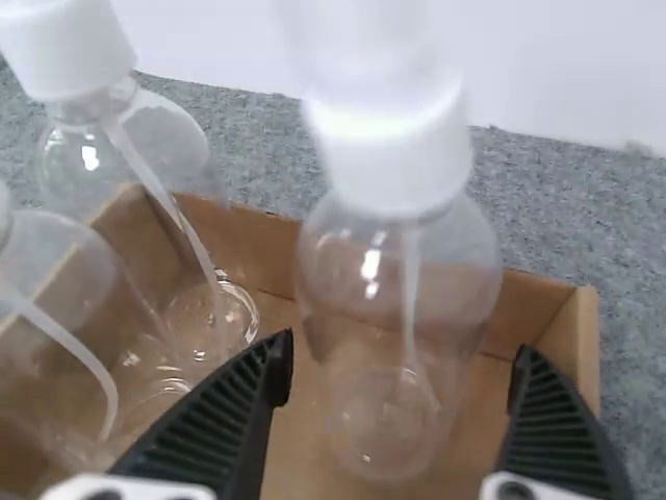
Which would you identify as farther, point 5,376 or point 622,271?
point 622,271

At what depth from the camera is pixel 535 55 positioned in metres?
0.25

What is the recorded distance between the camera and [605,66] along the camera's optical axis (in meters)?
0.24

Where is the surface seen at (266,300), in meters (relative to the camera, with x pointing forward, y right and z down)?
(0.211, -0.034, 0.022)

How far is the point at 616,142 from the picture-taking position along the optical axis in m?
0.26

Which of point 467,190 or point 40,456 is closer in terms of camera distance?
point 40,456

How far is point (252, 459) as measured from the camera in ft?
0.31

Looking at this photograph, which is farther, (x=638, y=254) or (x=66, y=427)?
(x=638, y=254)

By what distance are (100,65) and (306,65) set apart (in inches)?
8.83

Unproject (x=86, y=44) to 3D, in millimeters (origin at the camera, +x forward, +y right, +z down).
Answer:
(95, -52, -42)

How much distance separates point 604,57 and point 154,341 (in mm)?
256

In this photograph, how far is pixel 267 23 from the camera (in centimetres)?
29.3

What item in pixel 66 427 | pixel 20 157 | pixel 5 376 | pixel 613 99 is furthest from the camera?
pixel 20 157

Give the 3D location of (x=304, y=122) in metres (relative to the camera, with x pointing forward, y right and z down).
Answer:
(0.307, -0.026, -0.084)

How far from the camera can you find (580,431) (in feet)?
0.27

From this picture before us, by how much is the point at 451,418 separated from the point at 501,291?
0.175ft

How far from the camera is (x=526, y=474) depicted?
0.247ft

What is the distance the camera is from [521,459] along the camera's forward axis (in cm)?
7.8

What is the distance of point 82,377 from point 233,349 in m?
0.06

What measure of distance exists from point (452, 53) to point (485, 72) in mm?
22

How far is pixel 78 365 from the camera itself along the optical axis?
0.569ft

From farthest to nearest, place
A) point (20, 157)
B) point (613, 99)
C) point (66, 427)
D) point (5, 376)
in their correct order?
point (20, 157) → point (613, 99) → point (66, 427) → point (5, 376)

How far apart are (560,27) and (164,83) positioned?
26.0 cm
